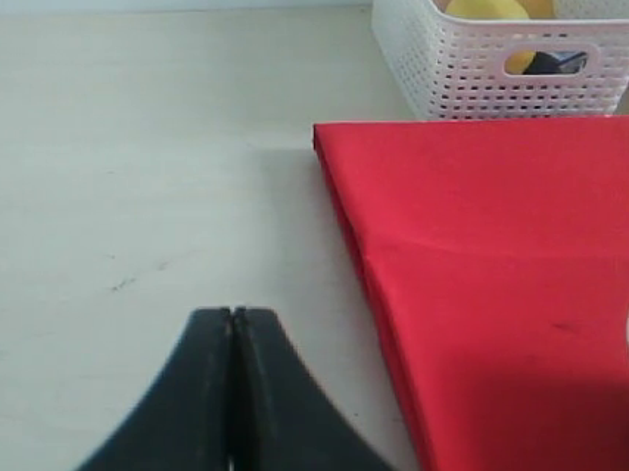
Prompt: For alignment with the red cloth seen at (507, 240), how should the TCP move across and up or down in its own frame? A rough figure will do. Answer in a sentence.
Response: To line the gripper up with the red cloth seen at (507, 240) in its own frame, it should move 0.14m right and 0.10m down.

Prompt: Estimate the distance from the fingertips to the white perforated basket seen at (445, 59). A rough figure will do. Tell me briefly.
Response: Around 0.38m to the white perforated basket seen at (445, 59).

